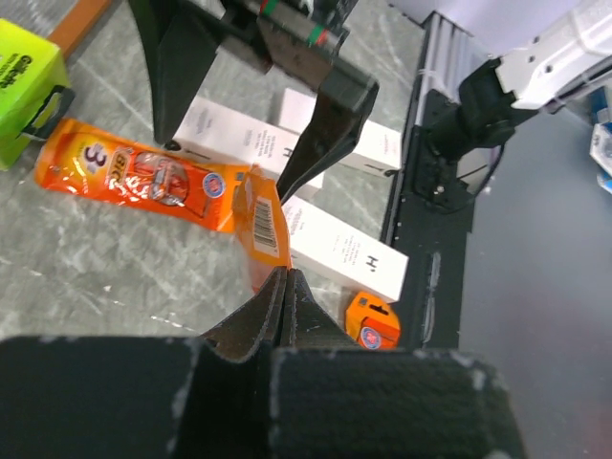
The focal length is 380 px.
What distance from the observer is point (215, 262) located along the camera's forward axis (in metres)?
0.378

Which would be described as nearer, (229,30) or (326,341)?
(326,341)

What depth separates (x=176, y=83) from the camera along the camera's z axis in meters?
0.229

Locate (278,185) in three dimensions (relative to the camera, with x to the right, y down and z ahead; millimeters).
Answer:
(-16, -28, 226)

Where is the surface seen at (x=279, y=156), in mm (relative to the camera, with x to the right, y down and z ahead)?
(-27, -82, 406)

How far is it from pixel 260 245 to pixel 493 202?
51.9cm

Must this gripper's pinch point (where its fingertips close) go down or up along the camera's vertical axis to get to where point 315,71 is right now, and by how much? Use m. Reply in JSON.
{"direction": "up", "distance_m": 0.092}

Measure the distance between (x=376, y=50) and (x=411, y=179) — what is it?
0.727ft

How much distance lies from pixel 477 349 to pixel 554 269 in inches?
9.14

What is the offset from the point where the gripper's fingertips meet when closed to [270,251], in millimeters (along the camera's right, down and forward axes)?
(-9, -9, 15)

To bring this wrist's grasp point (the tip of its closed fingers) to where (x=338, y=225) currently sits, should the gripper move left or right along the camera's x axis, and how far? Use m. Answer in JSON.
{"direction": "right", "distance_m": 0.042}

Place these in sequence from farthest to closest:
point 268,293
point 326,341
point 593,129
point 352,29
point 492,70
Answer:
point 593,129
point 352,29
point 492,70
point 268,293
point 326,341

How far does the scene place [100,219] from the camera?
0.346 meters

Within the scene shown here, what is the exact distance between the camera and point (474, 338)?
0.483 meters

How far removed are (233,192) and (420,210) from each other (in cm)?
26.1

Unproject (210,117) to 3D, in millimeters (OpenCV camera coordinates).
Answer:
(-97, -119, 386)

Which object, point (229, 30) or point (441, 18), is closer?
point (229, 30)

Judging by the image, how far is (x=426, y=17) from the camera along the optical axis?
0.679 meters

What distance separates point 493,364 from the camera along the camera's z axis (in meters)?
0.484

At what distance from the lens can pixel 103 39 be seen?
39.9 cm

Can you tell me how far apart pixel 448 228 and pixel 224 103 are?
0.339 metres

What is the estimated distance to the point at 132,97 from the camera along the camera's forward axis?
39.4 cm

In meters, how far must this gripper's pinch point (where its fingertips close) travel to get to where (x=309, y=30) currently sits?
0.102

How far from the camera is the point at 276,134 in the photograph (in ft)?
1.353

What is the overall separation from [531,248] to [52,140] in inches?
25.49

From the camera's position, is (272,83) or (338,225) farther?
(272,83)

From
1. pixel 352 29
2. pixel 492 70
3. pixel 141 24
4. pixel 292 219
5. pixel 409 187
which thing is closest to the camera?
pixel 141 24
